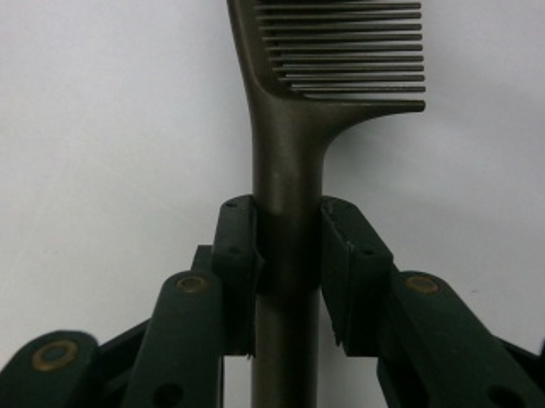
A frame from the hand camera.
Question: Which is nearest the camera out of the point at (365, 130) and the point at (332, 131)? Reply in plain English.
Answer: Comparing the point at (365, 130) with the point at (332, 131), the nearer to the camera is the point at (332, 131).

Question: What distance is the point at (377, 259) from the camera at? Reply in plain English.
Answer: The camera depth at the point at (377, 259) is 6.9 cm.

Question: What's the z-distance of the point at (493, 165) from the camera? Reply in plain English.
Answer: From where the picture was taken, the point at (493, 165) is about 12.1 cm away.

Question: Are the camera and the point at (319, 72) more than 14 cm apart? (yes/no)
Answer: No

